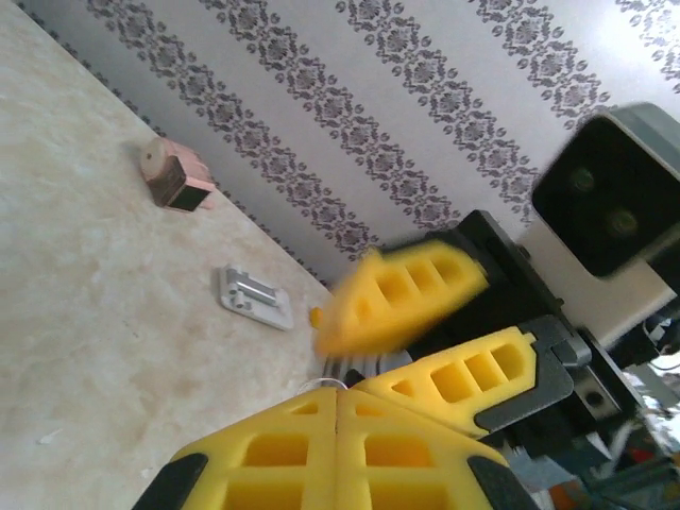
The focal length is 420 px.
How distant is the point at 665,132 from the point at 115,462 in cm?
36.4

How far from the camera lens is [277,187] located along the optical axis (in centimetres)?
72.0

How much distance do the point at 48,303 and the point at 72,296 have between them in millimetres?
22

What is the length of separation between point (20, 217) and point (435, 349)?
14.99 inches

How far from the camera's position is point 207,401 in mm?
393

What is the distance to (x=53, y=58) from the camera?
55.5 cm

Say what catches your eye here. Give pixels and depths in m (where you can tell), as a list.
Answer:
- thin wire ring (319,383)
- flat silver plate (255,296): 0.525 m

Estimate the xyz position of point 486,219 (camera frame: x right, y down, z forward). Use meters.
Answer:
(0.063, -0.016, 0.172)

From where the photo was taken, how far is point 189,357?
410 mm

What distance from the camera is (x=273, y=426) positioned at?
73 millimetres

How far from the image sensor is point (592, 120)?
129 millimetres

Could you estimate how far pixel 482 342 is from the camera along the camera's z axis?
13.2cm

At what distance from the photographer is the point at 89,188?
455mm

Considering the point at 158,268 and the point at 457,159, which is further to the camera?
the point at 457,159

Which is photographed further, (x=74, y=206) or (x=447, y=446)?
(x=74, y=206)

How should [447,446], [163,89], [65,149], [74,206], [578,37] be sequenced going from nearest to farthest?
[447,446], [74,206], [65,149], [578,37], [163,89]

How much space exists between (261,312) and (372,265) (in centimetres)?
40.0

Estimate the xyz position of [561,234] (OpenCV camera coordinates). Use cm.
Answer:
(8.4, -0.9, 15.2)
